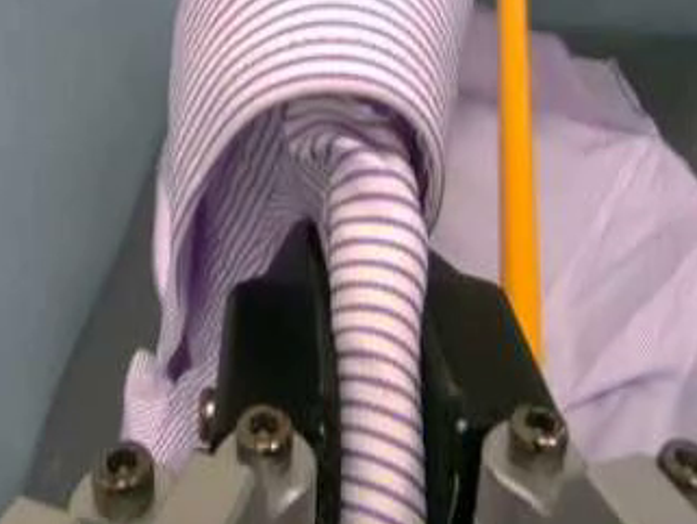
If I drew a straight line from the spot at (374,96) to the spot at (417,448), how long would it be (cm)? 4.6 centimetres
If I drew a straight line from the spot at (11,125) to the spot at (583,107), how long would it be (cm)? 48.6 centimetres
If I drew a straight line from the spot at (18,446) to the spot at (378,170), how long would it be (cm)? 56.9 centimetres
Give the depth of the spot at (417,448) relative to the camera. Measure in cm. 11.0 centimetres
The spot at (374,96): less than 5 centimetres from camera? No
